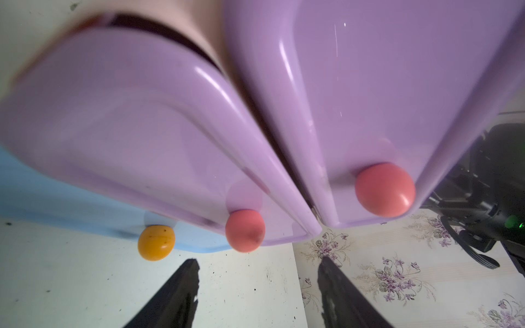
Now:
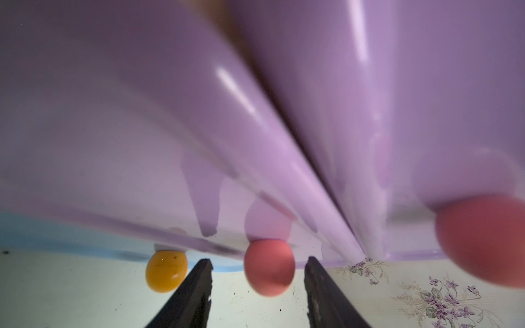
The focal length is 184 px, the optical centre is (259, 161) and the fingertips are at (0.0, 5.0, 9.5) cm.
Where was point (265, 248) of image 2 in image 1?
[243, 216]
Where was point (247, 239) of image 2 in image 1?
[227, 211]
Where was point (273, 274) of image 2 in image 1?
[248, 234]
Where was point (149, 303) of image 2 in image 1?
[139, 274]
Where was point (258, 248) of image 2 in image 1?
[237, 217]
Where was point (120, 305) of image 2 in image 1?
[112, 276]
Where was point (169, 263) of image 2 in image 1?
[160, 234]
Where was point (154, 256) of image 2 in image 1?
[146, 229]
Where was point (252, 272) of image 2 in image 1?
[232, 234]
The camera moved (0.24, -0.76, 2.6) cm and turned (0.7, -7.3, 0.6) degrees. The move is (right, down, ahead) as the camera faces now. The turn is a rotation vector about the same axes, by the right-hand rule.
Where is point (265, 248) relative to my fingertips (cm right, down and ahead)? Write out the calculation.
In image 1: (243, 216)
Lens distortion: small
Corrected for the turn = (243, 216) rotated by (-0.7, 7.3, -0.6) degrees = (267, 218)
Parallax in y = 218 − 248 = -30 px
Pixels from centre = 218 − 161 = 57 px
Depth = (focal length × move down − pixels from centre × move ahead) ÷ parallax = (184 × (-0.76) − 57 × 2.6) ÷ (-30) = (-139.84 − 148.2) ÷ (-30) = -288.04 ÷ (-30) = 9.6 cm
Right of the camera ≈ 0.3 cm
Down from the camera ≈ 4.2 cm
From the fingertips = (right, down, depth) − fingertips = (0.3, 4.2, 9.6) − (0.0, 5.0, 9.5) = (0.3, -0.8, 0.1) cm
Is that point where the fingertips would close? yes
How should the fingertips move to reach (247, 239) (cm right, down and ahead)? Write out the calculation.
In image 1: (227, 211)
Lens distortion: small
Corrected for the turn = (227, 211) rotated by (-0.7, 7.3, -0.6) degrees = (251, 213)
Parallax in y = 213 − 239 = -26 px
Pixels from centre = 213 − 161 = 52 px
Depth = (focal length × move down − pixels from centre × move ahead) ÷ parallax = (184 × (-0.76) − 52 × 2.6) ÷ (-26) = (-139.84 − 135.2) ÷ (-26) = -275.04 ÷ (-26) = 10.6 cm
Right of the camera ≈ -0.7 cm
Down from the camera ≈ 4.2 cm
From the fingertips = (right, down, depth) − fingertips = (-0.7, 4.2, 10.6) − (0.0, 5.0, 9.5) = (-0.7, -0.8, 1.1) cm
Is that point where the fingertips would close? maybe
